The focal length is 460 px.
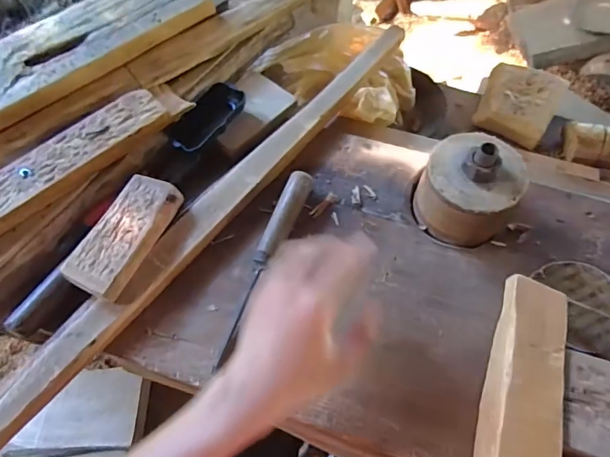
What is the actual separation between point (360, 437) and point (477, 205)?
0.249 meters

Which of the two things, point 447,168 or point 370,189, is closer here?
point 447,168

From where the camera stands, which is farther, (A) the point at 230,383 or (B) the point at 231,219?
(B) the point at 231,219

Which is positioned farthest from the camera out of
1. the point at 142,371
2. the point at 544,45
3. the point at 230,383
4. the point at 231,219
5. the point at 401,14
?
the point at 401,14

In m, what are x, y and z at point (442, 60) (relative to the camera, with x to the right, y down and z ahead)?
(0.573, -0.704, 1.911)

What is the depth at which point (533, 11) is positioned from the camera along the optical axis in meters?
1.464

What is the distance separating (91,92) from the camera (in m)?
0.532

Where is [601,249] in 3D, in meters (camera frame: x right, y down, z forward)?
(0.322, 0.023, 0.515)

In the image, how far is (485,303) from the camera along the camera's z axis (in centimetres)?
47.7

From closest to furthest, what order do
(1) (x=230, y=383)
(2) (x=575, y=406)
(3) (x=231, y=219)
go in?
(1) (x=230, y=383)
(2) (x=575, y=406)
(3) (x=231, y=219)

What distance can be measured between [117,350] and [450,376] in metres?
0.333

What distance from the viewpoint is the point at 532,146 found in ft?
2.222

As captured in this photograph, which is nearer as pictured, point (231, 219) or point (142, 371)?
point (142, 371)

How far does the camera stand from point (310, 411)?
44.1 centimetres

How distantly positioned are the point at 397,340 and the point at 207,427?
8.31 inches

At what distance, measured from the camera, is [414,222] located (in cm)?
53.1

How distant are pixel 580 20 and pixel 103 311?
64.43 inches

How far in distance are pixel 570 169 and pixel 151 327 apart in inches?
23.39

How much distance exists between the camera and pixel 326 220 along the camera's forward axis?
1.753ft

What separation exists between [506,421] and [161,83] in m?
0.517

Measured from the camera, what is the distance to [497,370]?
0.427 meters

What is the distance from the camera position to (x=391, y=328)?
1.574ft

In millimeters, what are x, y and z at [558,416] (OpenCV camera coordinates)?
(212, 157, 399)
